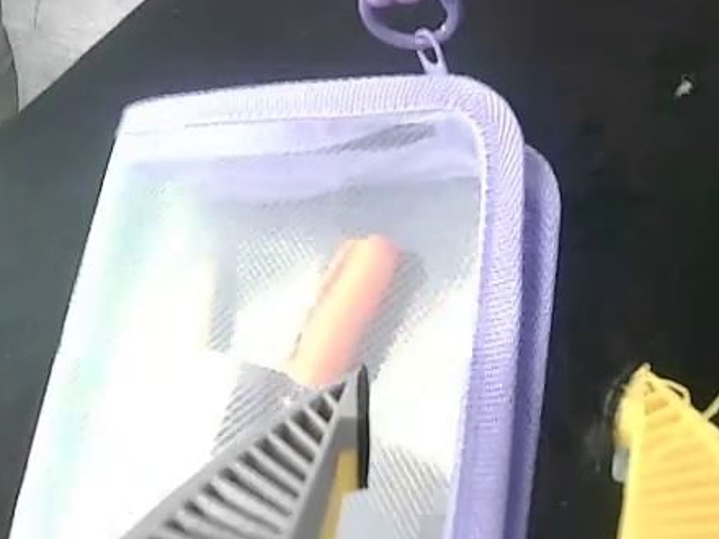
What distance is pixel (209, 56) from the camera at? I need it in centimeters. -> About 33.8 cm.
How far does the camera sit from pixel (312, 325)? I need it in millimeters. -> Somewhere near 185 mm.
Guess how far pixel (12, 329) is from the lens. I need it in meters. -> Pixel (12, 329) sits about 0.310 m away.
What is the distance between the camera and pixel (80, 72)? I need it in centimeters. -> 38.3 cm.
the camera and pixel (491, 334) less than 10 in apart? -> Yep.
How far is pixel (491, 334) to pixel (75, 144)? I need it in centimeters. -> Just about 27.2 cm.
